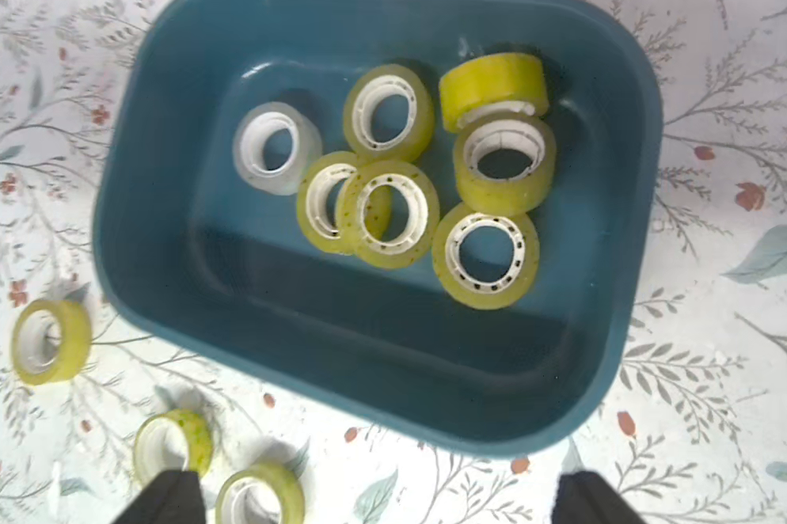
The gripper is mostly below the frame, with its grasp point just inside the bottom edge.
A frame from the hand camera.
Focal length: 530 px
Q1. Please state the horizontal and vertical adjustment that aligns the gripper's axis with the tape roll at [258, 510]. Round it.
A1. left by 6 cm, then down by 18 cm

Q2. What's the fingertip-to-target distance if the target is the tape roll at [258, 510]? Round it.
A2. about 22 cm

